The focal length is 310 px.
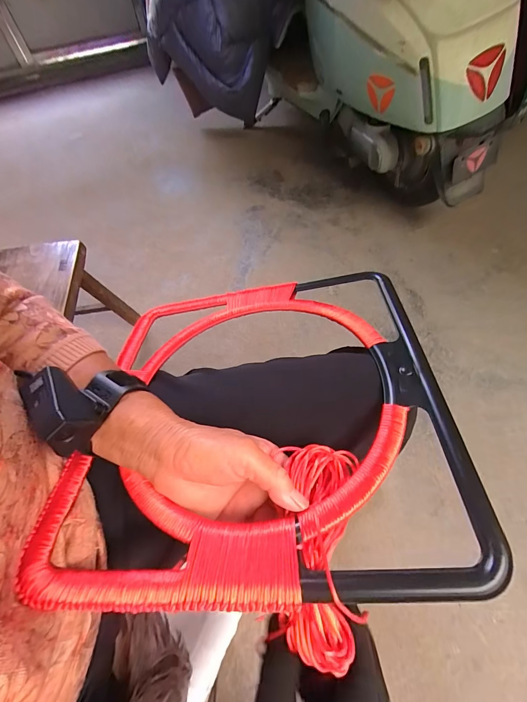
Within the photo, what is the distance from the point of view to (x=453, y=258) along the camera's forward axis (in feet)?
3.357

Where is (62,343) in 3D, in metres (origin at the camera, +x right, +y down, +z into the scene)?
(-0.184, -0.007, 0.287)

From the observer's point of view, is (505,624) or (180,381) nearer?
(180,381)

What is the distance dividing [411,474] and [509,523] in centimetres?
22.0

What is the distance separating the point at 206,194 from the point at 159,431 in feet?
5.061

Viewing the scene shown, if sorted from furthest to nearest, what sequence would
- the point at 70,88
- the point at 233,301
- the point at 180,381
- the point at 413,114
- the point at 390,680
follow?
the point at 70,88 > the point at 413,114 > the point at 390,680 > the point at 233,301 > the point at 180,381

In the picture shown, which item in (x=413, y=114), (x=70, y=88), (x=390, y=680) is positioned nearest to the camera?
(x=390, y=680)

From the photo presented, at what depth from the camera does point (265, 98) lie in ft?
4.865

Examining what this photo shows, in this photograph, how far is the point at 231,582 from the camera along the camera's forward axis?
20.4 cm

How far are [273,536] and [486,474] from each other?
747 mm

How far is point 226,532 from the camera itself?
0.227 m

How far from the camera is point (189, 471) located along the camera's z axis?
0.756 feet

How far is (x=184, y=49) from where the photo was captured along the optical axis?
4.028 feet

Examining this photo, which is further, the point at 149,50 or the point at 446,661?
the point at 149,50

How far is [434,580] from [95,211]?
1776 mm

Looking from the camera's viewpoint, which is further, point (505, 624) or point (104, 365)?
point (505, 624)

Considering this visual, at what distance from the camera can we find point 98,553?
0.796ft

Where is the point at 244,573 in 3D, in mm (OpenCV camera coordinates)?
(-12, 146, 206)

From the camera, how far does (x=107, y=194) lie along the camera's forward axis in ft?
5.411

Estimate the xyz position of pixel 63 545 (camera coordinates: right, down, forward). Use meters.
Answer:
(-0.148, 0.144, 0.231)

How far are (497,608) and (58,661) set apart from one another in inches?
30.80

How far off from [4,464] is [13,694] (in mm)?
116

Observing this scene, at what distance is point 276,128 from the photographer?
1.647 metres
